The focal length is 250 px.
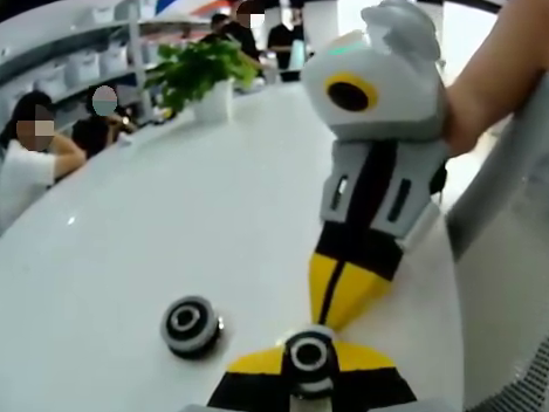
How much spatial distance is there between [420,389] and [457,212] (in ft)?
0.598

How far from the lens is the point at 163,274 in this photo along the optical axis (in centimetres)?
21.0

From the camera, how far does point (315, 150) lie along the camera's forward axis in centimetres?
40.2

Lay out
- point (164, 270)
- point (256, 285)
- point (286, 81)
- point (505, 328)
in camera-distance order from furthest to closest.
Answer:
point (286, 81) > point (505, 328) > point (164, 270) > point (256, 285)

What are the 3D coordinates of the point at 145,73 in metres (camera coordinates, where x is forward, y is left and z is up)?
(2.052, 1.351, 1.388)

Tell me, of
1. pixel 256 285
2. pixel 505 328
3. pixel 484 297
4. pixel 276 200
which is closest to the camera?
pixel 256 285

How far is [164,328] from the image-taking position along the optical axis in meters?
0.139

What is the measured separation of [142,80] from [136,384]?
256.2 centimetres

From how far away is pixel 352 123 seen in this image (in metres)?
0.131

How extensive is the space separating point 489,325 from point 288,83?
6.362ft

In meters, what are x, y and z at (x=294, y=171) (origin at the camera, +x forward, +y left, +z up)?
(0.345, -0.027, 0.048)

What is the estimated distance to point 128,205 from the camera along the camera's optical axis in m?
0.356

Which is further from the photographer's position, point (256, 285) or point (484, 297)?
point (484, 297)

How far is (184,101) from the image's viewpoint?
0.703 m

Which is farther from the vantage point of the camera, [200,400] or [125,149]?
[125,149]

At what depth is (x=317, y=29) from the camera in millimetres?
4100

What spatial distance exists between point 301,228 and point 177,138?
1.921ft

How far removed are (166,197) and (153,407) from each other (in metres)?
0.289

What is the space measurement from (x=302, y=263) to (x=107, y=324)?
0.607 ft

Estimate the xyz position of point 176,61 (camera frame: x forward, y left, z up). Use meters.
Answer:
(0.651, 0.322, 0.463)

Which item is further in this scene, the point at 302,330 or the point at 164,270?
the point at 164,270

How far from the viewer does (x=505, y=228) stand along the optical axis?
4.048 ft

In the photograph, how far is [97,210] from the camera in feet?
1.228
